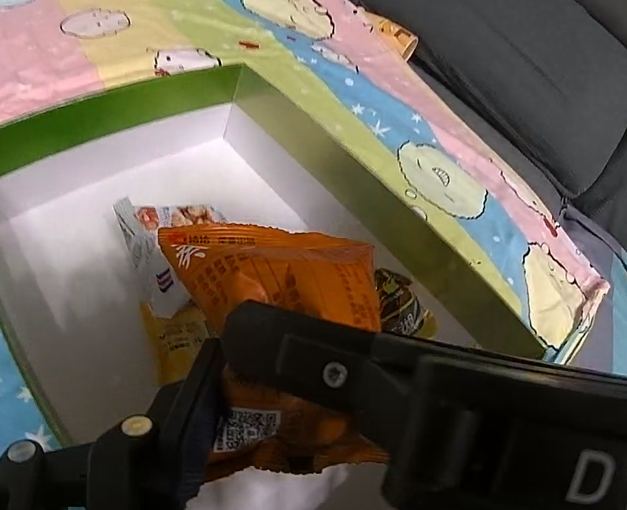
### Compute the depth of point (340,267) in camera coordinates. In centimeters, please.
approximately 12 centimeters

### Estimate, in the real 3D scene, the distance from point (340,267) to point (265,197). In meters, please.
approximately 0.18 meters

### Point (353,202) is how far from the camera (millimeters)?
approximately 249 millimeters

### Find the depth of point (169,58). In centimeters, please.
approximately 35 centimeters

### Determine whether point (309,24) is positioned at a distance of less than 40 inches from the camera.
yes

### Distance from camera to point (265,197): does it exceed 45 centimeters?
no

